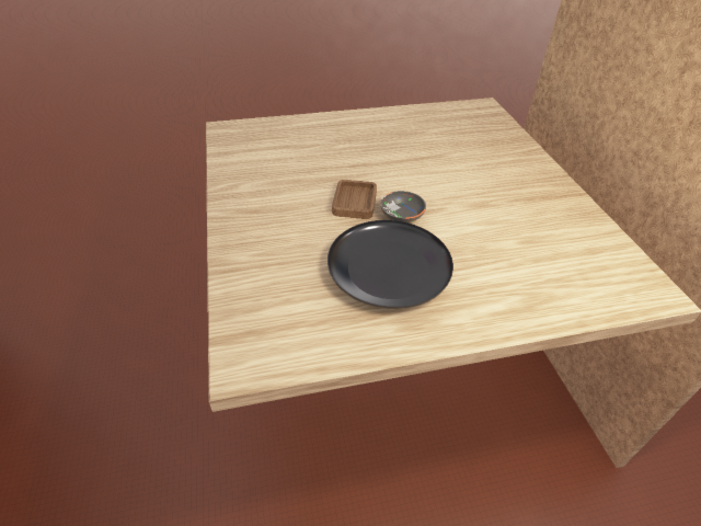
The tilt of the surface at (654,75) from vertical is 0°.
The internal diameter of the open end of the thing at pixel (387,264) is 8 inches.
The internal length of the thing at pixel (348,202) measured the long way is 3 inches.
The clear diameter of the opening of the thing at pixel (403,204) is 3 inches.
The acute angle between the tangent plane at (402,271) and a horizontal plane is 0°.
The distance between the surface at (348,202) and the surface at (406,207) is 4 inches.
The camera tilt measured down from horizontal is 44°.
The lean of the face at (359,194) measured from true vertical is 90°.
